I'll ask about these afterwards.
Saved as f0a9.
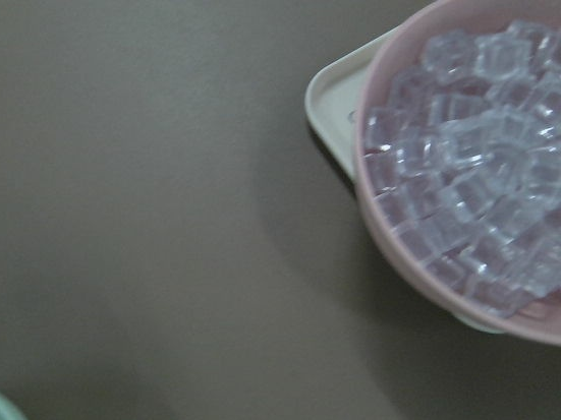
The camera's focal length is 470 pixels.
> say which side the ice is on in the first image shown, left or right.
right
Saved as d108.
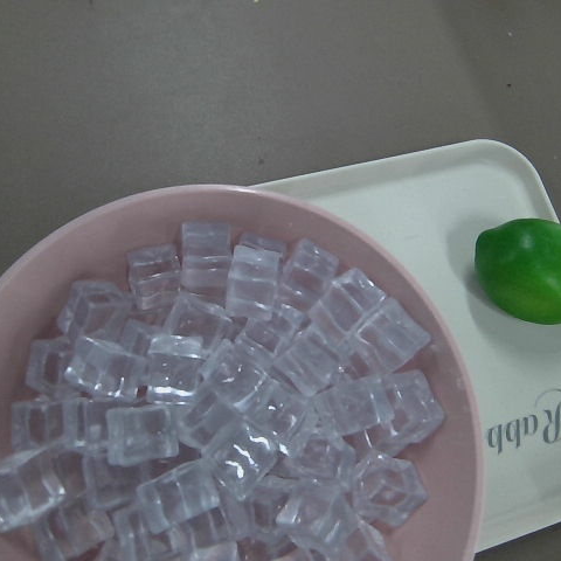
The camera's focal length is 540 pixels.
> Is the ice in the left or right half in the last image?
right
